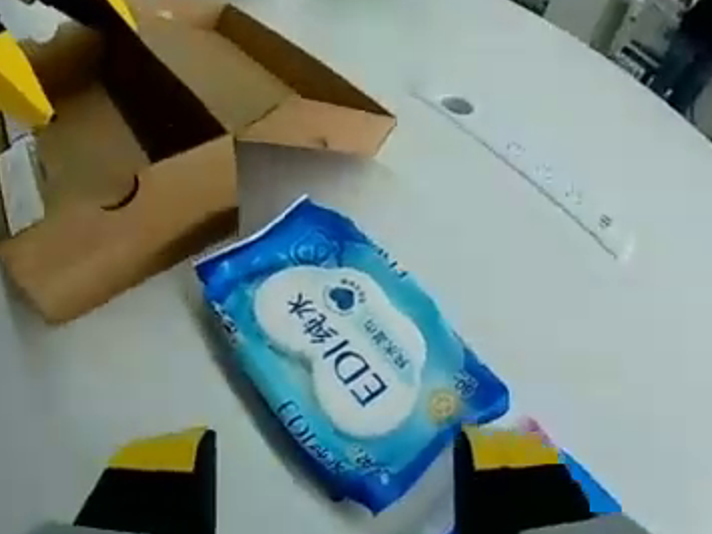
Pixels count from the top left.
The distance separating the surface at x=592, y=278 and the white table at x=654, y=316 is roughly 8 cm.
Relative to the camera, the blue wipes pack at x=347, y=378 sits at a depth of 22 cm.
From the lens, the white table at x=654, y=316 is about 33 cm away.
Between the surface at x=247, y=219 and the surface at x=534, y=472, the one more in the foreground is the surface at x=534, y=472.
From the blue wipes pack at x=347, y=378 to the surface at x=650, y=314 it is 30 cm.
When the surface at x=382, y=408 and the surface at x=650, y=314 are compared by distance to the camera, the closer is the surface at x=382, y=408.
